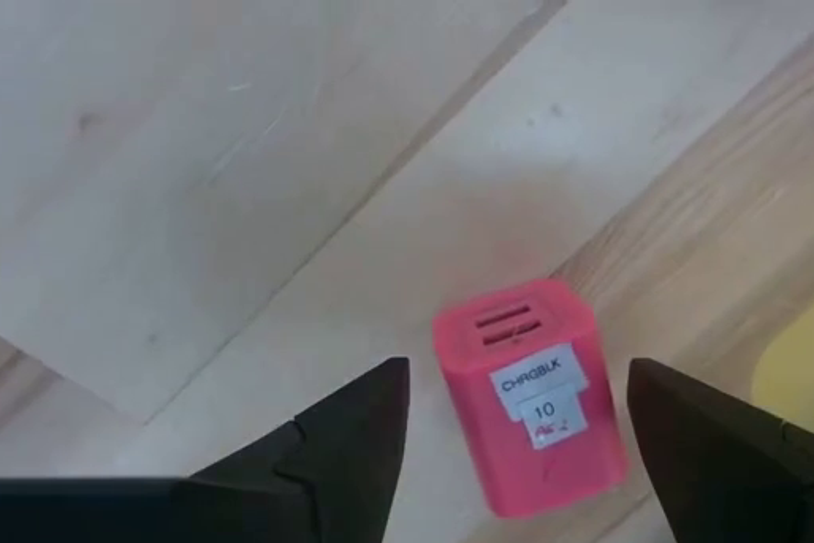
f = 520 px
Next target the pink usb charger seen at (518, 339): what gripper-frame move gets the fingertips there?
Left by 0.0 inches, up by 0.4 inches, back by 0.1 inches
